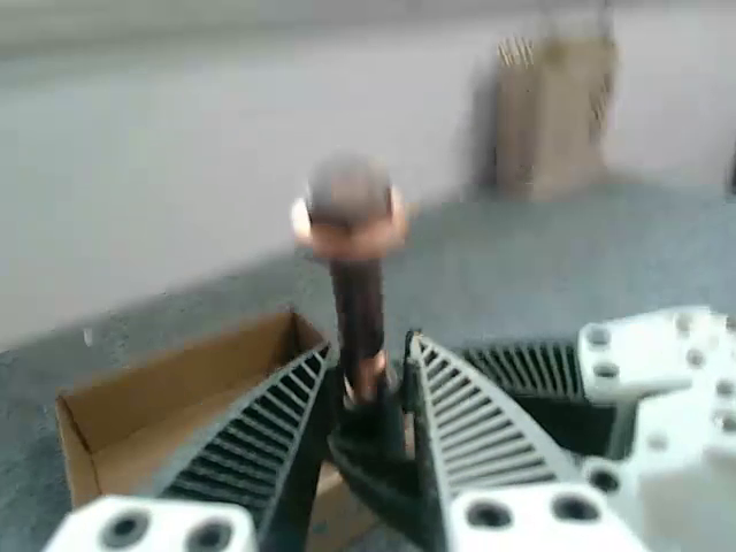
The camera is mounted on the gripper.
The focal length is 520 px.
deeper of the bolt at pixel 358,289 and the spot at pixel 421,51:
the spot at pixel 421,51
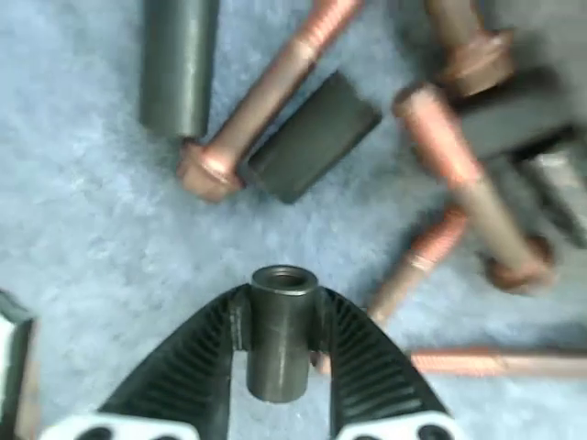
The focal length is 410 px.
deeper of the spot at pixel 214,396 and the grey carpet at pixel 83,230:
the grey carpet at pixel 83,230
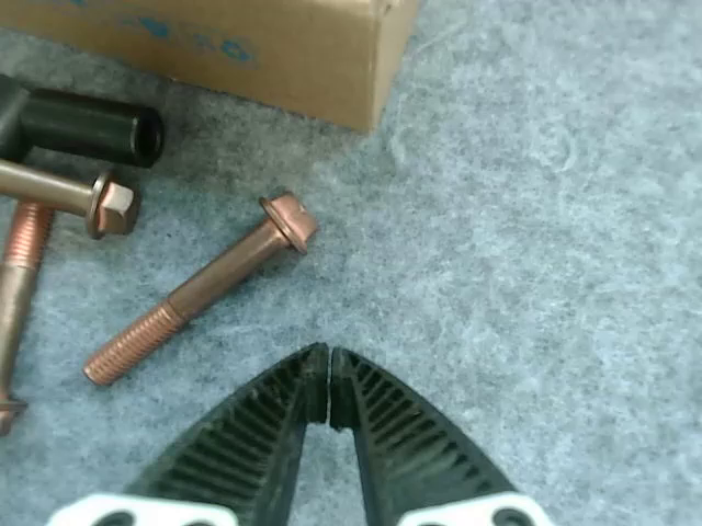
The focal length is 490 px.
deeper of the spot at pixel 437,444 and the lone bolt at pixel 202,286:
the lone bolt at pixel 202,286
